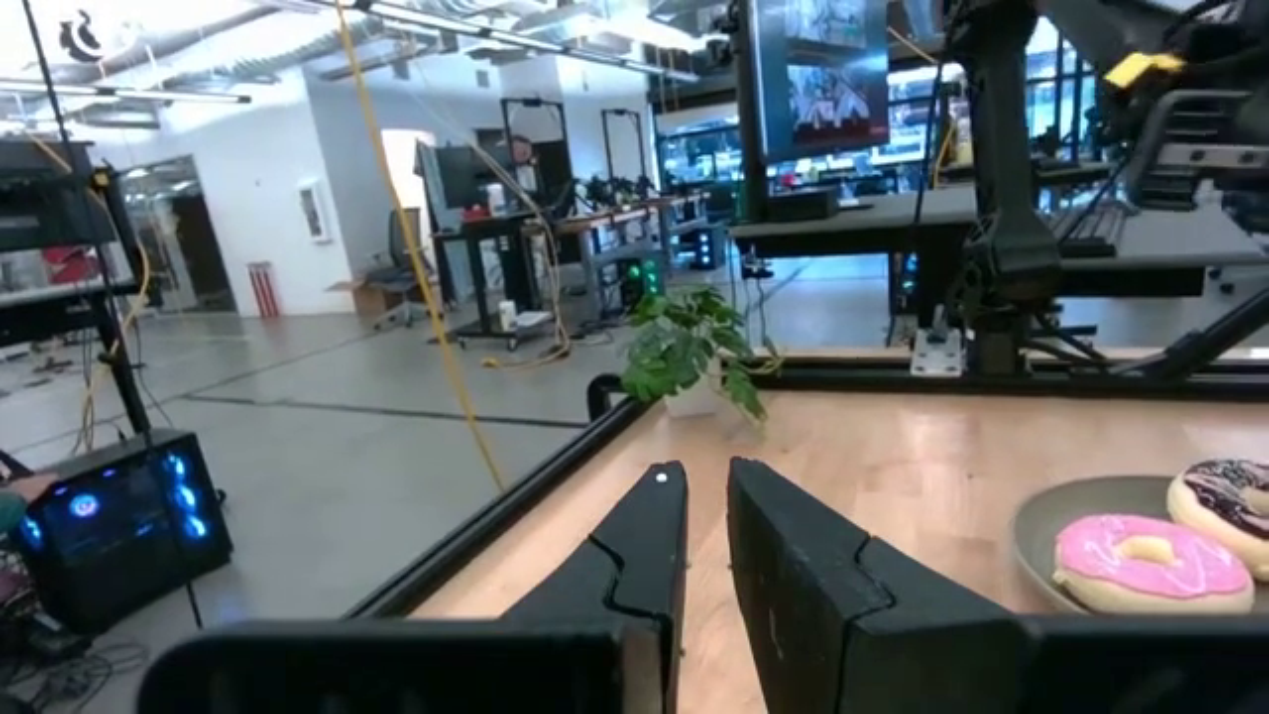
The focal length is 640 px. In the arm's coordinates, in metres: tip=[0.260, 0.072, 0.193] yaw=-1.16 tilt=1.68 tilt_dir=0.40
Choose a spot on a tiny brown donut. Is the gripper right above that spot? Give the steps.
Tiny brown donut: at (1218, 492)
Going straight down, the gripper lands: below the picture
Gap right in the picture: about 0.311 m
Gap up in the picture: about 0.243 m
Picture right, in the arm's axes = (cos(yaw), sin(yaw)) = (cos(-1.16), sin(-1.16)) = (0.399, -0.917)
Picture up, in the arm's axes = (-sin(yaw), cos(yaw)) = (0.917, 0.399)
Move = gap right * picture right + gap up * picture up = 0.311 * (0.399, -0.917) + 0.243 * (0.917, 0.399) = (0.347, -0.188) m
Target = tip + move = (0.260, 0.072) + (0.347, -0.188) = (0.607, -0.116) m
Length of the move = sqrt(0.347^2 + (-0.188)^2) = 0.395 m
Lined up (within 0.02 m)? 0.395 >= 0.02, so no
